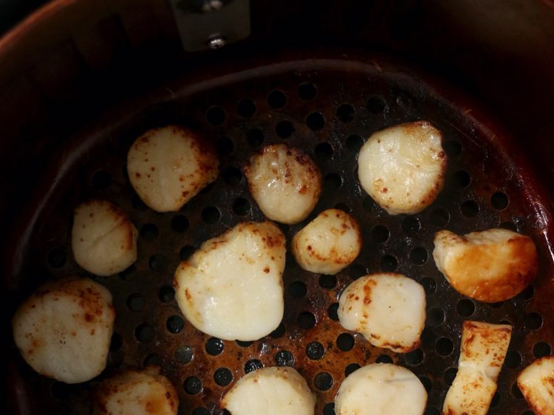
**Question:** depth from camera for the perforated basket bottom seen at <320, 356>
Give it in mm. A rough figure will do. Say it as you would aloud.
**Answer:** three hundred thirty-two millimetres

**Question:** From this photo, how wide is the browned scallop seen at <65, 329> (mm)? A rough figure will do. Say it as you would aloud.
**Answer:** thirty-one millimetres

